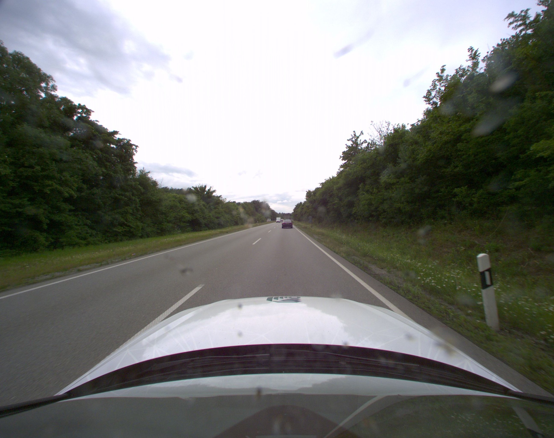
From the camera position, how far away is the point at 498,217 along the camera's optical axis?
803cm

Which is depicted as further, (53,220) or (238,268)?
(53,220)

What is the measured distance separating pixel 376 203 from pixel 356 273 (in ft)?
40.1

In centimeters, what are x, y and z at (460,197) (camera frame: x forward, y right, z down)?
(1038, 901, -103)

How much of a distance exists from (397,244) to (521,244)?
480cm

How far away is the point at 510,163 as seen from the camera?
729 cm

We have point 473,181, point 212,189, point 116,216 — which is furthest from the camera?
point 212,189

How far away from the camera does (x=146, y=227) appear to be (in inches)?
1003

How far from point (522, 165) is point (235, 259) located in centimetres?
1055

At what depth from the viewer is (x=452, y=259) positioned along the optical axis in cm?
697

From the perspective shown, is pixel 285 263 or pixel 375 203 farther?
pixel 375 203

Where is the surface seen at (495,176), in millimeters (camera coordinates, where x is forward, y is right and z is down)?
(7980, 8265, -1570)

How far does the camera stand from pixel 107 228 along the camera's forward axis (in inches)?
778

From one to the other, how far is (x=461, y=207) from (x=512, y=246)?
180 inches

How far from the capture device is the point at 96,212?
64.6 ft

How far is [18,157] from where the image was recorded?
13037 mm

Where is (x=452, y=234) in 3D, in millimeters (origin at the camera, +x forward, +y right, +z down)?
(8911, 7367, 710)

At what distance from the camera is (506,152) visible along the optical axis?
7044 mm

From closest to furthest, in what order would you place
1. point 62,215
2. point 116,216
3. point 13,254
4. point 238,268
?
point 238,268, point 13,254, point 62,215, point 116,216

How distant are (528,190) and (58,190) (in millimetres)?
23953

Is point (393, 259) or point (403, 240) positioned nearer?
point (393, 259)

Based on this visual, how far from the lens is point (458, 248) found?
705 cm

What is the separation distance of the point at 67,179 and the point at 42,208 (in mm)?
2296
